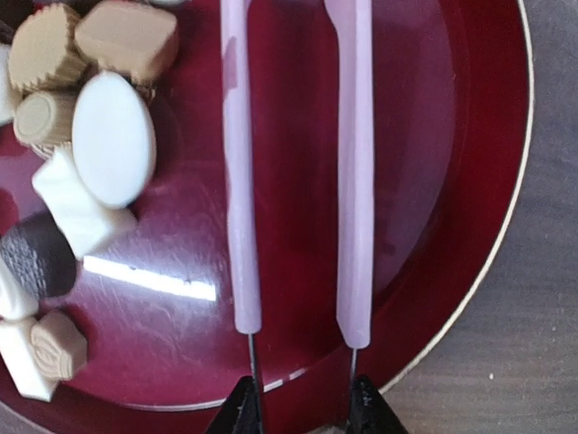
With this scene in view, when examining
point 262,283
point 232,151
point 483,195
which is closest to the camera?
point 232,151

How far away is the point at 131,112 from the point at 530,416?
0.237 m

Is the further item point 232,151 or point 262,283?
point 262,283

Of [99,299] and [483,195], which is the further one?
[99,299]

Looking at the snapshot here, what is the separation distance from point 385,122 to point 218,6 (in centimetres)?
6.9

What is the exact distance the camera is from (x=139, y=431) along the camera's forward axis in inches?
4.39

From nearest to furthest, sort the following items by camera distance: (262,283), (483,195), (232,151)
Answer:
(232,151), (483,195), (262,283)

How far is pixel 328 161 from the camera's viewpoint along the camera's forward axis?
0.348 ft

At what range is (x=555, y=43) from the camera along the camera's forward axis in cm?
9.8

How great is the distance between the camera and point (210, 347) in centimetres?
11.7

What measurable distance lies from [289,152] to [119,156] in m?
0.052

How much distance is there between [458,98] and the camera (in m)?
0.100

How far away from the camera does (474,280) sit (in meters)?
0.087

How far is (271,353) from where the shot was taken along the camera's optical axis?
0.117 metres

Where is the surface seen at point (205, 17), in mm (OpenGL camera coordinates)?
(-29, 67, -97)

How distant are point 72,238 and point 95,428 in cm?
8.8

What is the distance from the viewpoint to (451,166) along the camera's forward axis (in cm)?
10.5

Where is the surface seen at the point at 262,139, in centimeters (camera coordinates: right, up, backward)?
(-0.8, 2.5, -10.5)

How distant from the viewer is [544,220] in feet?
0.367

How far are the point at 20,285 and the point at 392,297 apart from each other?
0.146m

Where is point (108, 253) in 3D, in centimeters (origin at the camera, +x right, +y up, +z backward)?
(-6.7, -1.4, -11.1)

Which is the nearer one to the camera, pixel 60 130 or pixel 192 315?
pixel 60 130

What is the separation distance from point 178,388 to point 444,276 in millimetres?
111
